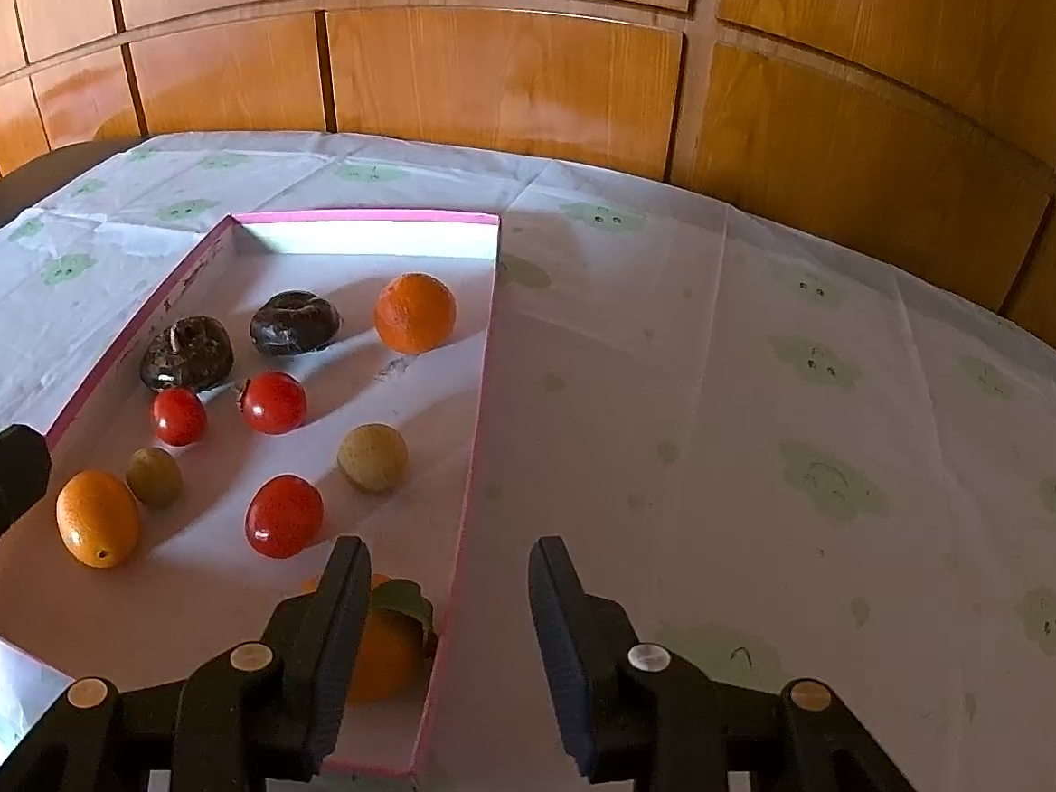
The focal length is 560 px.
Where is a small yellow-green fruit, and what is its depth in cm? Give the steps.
Pixel: (372, 456)
Opposite edges: (352, 429), (396, 484)
Span in pixels = √((396 − 352)² + (484 − 429)²) = 70 px
Real span ≈ 2.7 cm
Depth = focal length × real span ÷ span in pixels = 560 × 2.7 ÷ 70 = 21.6 cm
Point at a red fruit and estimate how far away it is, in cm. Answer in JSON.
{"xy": [287, 508], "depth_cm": 18.7}
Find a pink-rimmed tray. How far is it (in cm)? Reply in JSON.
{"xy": [141, 623], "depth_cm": 17.2}
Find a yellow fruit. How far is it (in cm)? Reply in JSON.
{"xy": [96, 513], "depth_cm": 17.5}
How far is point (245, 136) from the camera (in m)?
0.563
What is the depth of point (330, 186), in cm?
43.1
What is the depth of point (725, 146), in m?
0.406
